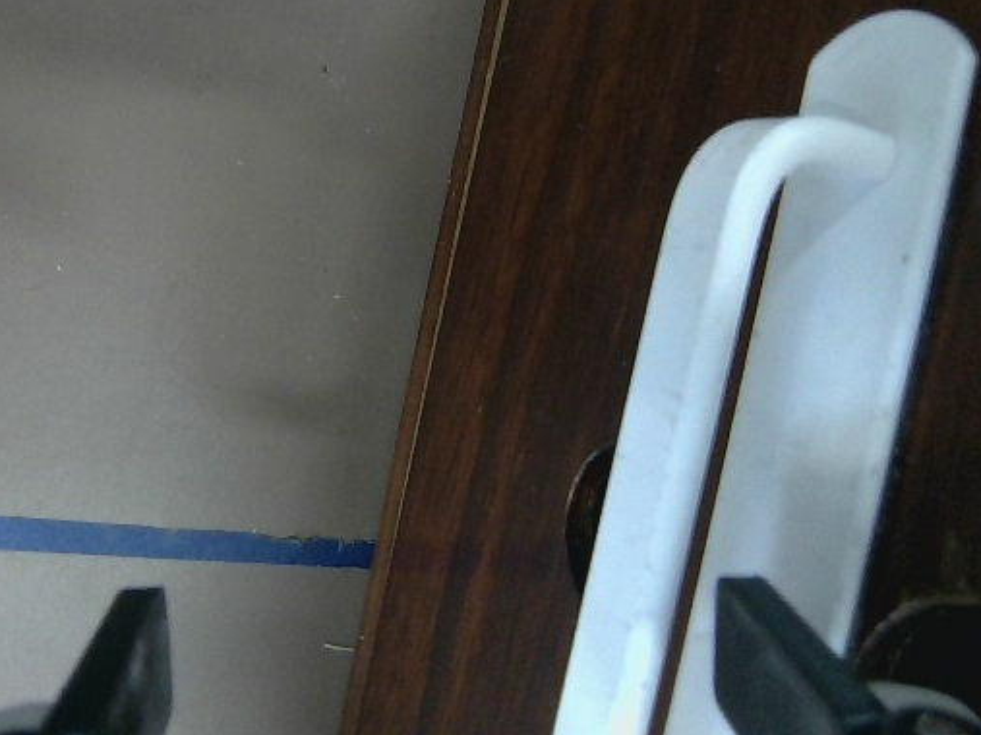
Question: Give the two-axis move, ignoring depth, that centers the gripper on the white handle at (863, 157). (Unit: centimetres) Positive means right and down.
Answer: (6.4, -7.9)

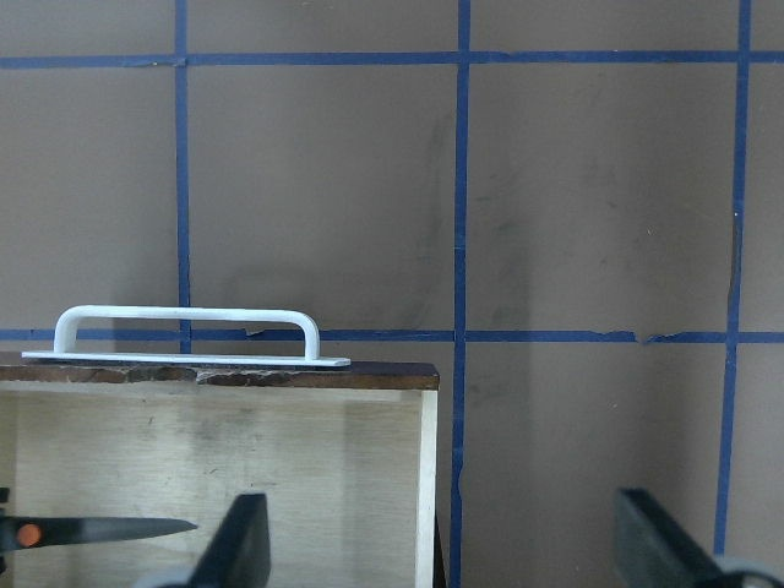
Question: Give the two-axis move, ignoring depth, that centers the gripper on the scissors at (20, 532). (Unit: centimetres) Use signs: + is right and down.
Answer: (-19.4, 6.7)

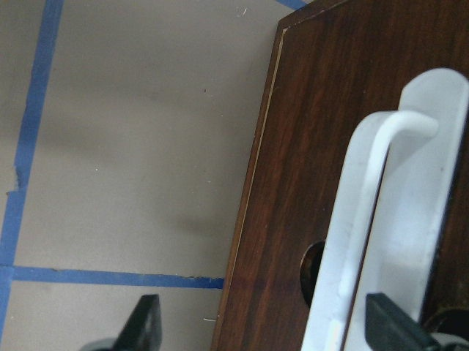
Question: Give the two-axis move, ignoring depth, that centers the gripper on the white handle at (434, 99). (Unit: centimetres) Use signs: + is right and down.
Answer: (6.5, -9.1)

